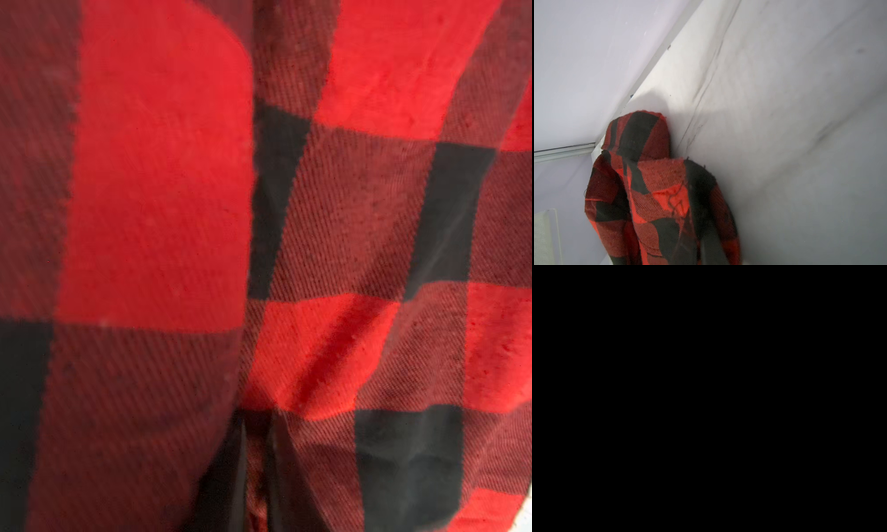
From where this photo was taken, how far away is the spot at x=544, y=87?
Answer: 162 mm
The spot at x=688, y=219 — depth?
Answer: 77 mm
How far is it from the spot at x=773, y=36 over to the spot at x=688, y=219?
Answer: 87 mm
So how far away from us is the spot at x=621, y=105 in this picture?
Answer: 220 mm
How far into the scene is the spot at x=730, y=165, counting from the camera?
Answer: 84 mm
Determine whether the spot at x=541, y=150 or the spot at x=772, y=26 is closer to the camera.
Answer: the spot at x=772, y=26
